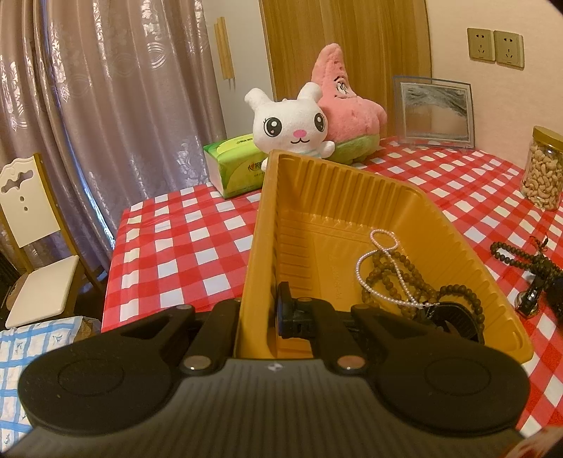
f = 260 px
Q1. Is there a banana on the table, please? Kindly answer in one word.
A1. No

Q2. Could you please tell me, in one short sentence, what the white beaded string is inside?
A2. The white beaded string is in a large yellow-orange container.

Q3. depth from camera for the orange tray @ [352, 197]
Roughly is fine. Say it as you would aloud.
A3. Twelve inches.

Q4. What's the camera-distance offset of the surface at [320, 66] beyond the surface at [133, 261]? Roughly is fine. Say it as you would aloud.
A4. Four inches.

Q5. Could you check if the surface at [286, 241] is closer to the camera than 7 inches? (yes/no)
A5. No.

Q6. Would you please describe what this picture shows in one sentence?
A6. A black gripper reaches over a large yellow-orange container of beaded strings on a red and white checked tablecloth, with plush toys, a green box and a jar further back.

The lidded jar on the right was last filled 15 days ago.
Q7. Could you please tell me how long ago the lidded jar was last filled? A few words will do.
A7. 15 days ago

